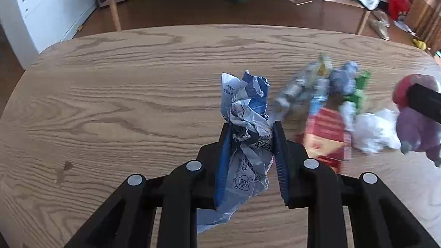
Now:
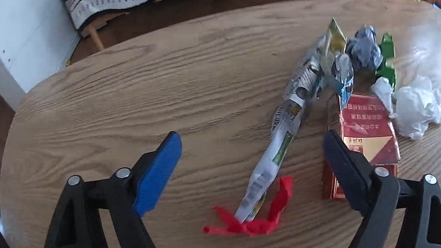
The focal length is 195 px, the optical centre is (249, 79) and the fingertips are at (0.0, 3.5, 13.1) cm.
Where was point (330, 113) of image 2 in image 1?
[304, 117]
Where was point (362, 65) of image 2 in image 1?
[336, 90]
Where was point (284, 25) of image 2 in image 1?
[289, 46]
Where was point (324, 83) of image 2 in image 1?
[307, 96]
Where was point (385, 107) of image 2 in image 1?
[344, 122]
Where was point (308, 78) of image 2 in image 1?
[294, 90]
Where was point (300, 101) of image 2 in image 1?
[284, 104]
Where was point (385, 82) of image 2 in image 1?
[349, 104]
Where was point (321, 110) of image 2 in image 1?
[300, 115]
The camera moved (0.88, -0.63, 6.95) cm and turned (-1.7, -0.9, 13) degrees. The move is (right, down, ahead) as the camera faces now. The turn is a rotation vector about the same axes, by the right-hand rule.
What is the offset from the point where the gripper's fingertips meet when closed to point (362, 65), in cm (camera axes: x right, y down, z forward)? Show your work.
In image 1: (336, 90)
Lens distortion: too large to triangulate
Estimated depth ≈ 16.1 cm
Right of the camera ≈ 10.6 cm
Down from the camera ≈ -1.3 cm
From the fingertips = (right, down, depth) − fingertips = (10.6, -1.3, 16.1) − (0.0, 3.5, 13.1) = (10.6, -4.8, 3.0) cm
Between the fingers? no
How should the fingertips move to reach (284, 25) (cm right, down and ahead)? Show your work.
In image 1: (289, 46)
Lens distortion: small
Without the rotation = (289, 46) rotated by (1.7, 0.9, -13) degrees = (283, 31)
Shift in y = 31 − 25 = 6 px, too small to triangulate
Estimated depth ≈ 26.0 cm
Right of the camera ≈ 4.8 cm
Down from the camera ≈ -7.6 cm
From the fingertips = (right, down, depth) − fingertips = (4.8, -7.6, 26.0) − (0.0, 3.5, 13.1) = (4.8, -11.1, 12.9) cm
Between the fingers? no
